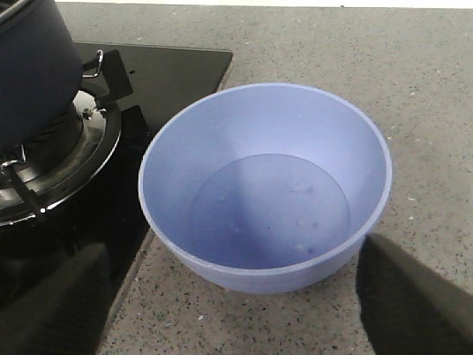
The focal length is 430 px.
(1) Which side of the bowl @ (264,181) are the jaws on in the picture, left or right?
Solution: left
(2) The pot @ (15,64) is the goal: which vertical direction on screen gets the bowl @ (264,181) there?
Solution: up
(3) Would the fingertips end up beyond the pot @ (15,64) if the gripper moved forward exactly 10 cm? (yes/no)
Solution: no
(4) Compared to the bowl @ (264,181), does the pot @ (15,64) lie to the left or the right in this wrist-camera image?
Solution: left
